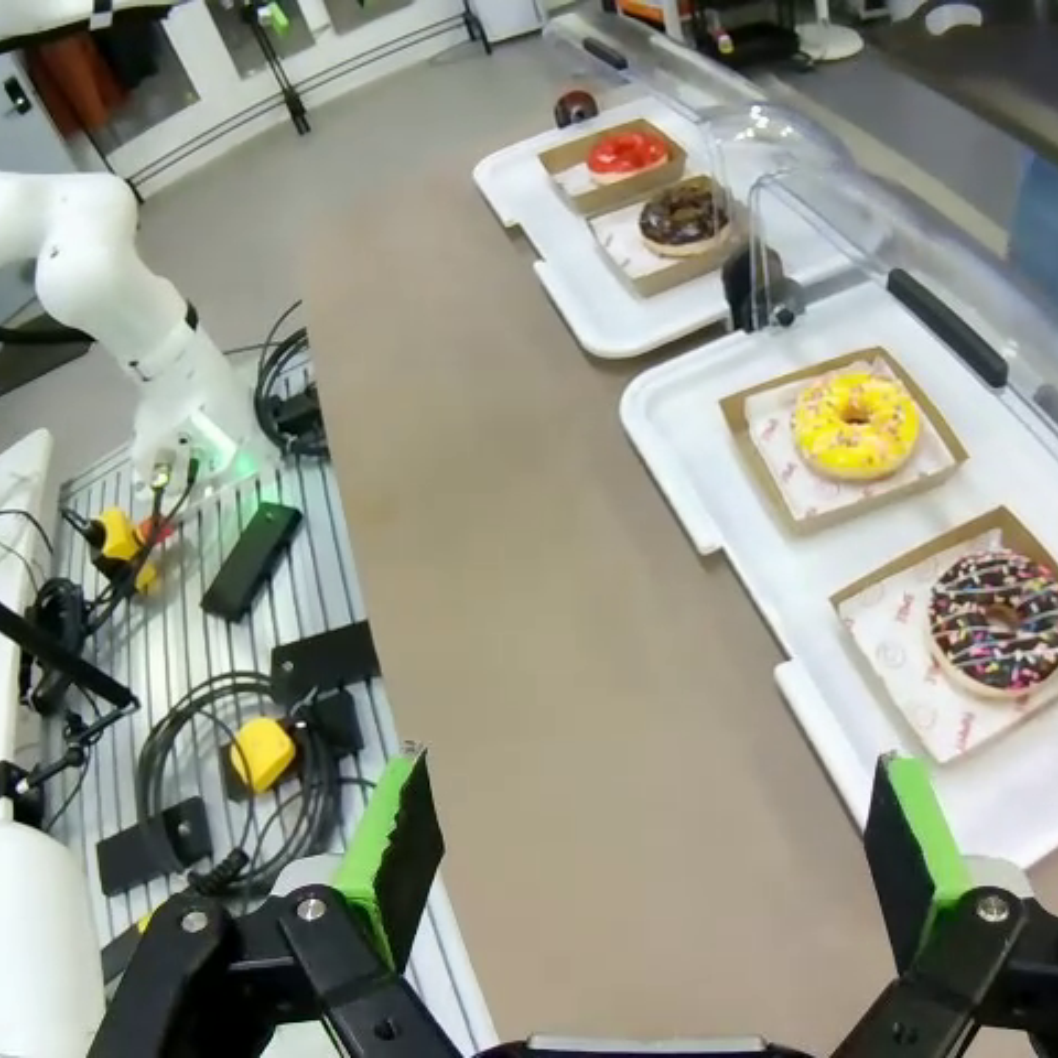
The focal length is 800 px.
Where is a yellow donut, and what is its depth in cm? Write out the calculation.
Location: (854, 419)
Endpoints: (792, 426), (918, 426)
Size in the image = 918 - 792 = 126 px
Real size ~ 9.2 cm
Depth = focal length * real size / size in the image = 800 * 9.2 / 126 = 58.4 cm
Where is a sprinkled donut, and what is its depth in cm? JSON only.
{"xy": [999, 607], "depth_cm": 43.9}
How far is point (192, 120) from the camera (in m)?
3.210
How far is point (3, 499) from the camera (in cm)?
93.0
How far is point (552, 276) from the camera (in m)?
0.731
